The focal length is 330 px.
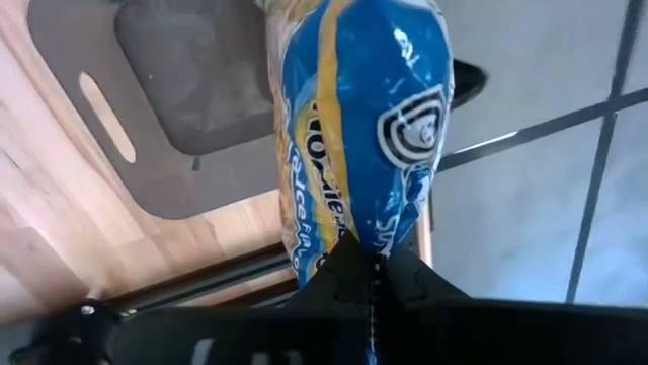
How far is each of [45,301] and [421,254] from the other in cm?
38.7

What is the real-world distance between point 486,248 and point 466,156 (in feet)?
2.006

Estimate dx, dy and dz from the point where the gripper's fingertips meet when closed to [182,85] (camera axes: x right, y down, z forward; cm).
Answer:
(-11.8, -9.1, 13.2)

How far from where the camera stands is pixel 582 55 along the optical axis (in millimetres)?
1255

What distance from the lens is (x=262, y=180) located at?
0.982ft

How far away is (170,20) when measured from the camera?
0.220 metres

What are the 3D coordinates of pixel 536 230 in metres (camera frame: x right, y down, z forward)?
(1.101, 0.247, 1.712)

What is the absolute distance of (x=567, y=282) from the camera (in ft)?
6.661

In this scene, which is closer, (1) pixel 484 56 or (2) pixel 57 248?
(2) pixel 57 248

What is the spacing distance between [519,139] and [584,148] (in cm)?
38.8

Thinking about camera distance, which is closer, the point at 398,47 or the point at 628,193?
the point at 398,47

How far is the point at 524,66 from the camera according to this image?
1.225 meters

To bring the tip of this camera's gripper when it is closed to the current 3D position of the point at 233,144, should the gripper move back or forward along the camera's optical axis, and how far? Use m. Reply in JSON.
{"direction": "forward", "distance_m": 0.162}

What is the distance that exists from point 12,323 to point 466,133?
136.3 centimetres

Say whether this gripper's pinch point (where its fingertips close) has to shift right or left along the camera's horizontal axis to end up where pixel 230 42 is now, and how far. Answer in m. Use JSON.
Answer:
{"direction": "left", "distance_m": 0.081}

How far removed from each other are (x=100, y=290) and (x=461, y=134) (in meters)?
1.285

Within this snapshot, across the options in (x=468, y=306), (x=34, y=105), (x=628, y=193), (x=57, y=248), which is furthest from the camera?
(x=628, y=193)

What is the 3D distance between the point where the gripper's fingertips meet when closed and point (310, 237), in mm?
17

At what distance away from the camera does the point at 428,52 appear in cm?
6.8

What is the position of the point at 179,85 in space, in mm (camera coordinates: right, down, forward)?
(-110, -73, 241)

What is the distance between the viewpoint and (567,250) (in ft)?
6.130

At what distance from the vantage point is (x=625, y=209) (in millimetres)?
1794

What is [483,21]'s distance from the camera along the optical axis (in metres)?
1.107

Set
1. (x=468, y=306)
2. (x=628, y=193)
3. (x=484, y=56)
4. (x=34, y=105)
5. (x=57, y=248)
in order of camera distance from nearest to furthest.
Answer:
(x=468, y=306) < (x=34, y=105) < (x=57, y=248) < (x=484, y=56) < (x=628, y=193)

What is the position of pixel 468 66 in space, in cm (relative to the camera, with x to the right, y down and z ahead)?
(11.2, -9.3, 25.9)

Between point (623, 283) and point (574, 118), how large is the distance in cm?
154.2

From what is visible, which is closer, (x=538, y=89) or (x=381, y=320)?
(x=381, y=320)
